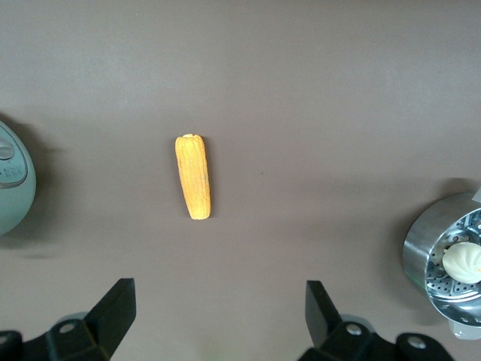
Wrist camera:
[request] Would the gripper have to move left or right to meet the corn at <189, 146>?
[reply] Left.
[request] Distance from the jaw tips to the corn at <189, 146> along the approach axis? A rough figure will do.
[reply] 0.34 m.
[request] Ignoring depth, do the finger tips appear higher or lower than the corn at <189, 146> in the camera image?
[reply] Lower.
